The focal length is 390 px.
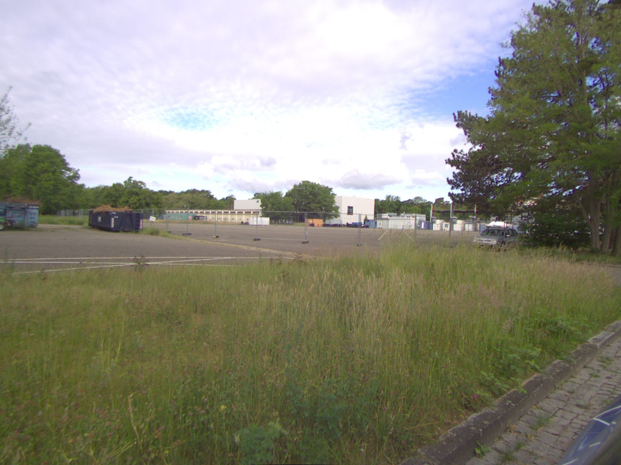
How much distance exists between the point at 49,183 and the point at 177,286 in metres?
73.0

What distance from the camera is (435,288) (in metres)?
6.31

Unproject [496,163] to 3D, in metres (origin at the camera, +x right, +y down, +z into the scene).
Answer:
(13.21, -4.75, 28.00)

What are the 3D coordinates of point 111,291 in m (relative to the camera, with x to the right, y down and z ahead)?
(-2.77, 0.78, 5.24)

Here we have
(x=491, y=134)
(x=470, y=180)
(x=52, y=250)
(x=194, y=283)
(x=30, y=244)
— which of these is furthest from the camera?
(x=470, y=180)

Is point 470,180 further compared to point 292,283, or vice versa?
point 470,180

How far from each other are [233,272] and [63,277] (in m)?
2.77

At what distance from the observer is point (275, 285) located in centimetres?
632

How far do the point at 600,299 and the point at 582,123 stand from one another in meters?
15.6

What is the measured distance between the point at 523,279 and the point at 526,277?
0.39ft

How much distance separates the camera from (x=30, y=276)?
639 centimetres

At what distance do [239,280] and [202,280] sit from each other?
76cm

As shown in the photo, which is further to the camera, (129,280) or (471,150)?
(471,150)

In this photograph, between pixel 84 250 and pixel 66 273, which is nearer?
pixel 66 273

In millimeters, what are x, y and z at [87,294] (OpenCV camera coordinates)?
(-3002, 804, 5075)

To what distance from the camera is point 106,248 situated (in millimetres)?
13383

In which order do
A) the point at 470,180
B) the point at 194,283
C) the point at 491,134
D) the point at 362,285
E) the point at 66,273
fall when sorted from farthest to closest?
the point at 470,180, the point at 491,134, the point at 66,273, the point at 362,285, the point at 194,283

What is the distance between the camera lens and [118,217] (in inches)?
1143

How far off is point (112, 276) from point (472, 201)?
26920 millimetres

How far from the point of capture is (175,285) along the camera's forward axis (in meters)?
5.25

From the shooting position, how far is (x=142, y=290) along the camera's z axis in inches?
214

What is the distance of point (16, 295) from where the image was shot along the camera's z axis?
181 inches

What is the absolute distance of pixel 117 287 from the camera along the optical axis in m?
5.48
